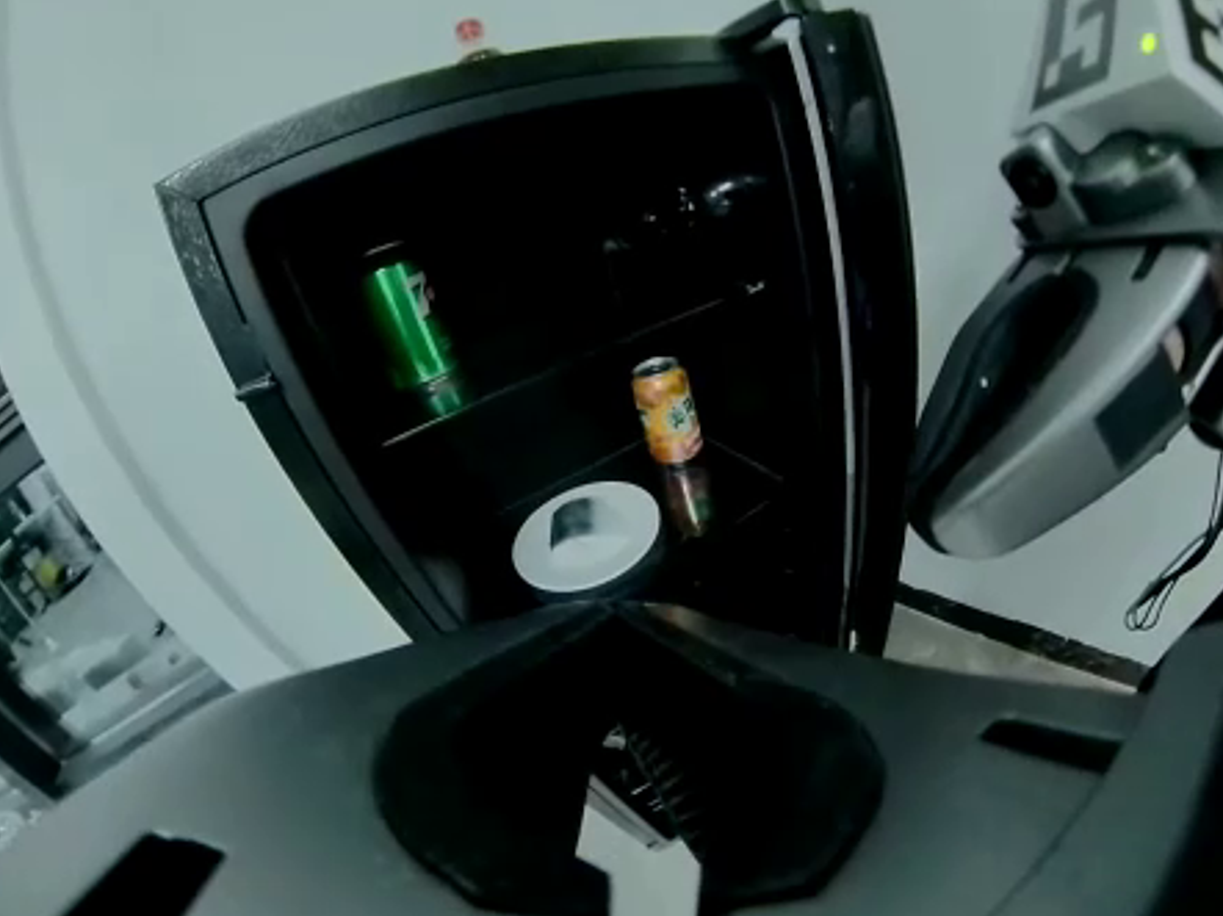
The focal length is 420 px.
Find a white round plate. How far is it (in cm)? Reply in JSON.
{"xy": [587, 538], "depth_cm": 38.0}
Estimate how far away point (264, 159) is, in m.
0.138
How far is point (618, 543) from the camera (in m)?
0.373
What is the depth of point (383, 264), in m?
0.283
